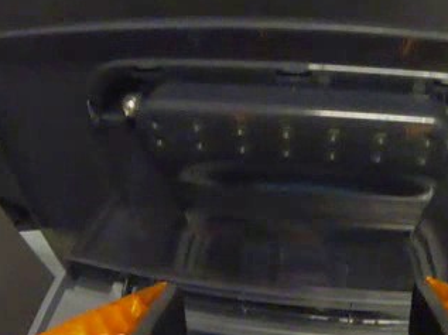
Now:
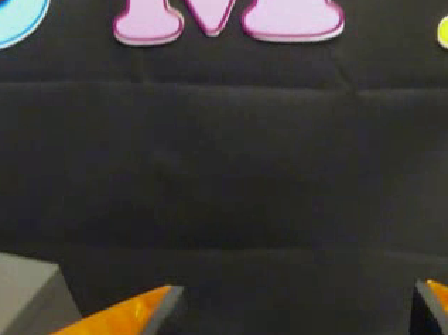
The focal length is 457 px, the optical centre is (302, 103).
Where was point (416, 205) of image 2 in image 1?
[423, 30]
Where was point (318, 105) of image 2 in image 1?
out of view
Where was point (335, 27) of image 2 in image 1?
out of view
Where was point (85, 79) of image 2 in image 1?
out of view
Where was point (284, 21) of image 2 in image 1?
out of view
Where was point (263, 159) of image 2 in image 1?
out of view
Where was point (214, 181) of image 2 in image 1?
out of view
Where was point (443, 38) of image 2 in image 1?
out of view
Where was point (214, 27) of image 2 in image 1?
out of view
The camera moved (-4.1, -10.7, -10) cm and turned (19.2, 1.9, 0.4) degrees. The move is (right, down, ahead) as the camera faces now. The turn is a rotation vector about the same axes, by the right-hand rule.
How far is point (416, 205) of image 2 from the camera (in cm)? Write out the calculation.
Match in image 1: (423, 30)
Lens distortion: too large to triangulate
Estimated depth: about 75.9 cm
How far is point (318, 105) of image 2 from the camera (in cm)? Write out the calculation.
Match in image 1: out of view, so can't triangulate
Estimated depth: about 70.0 cm
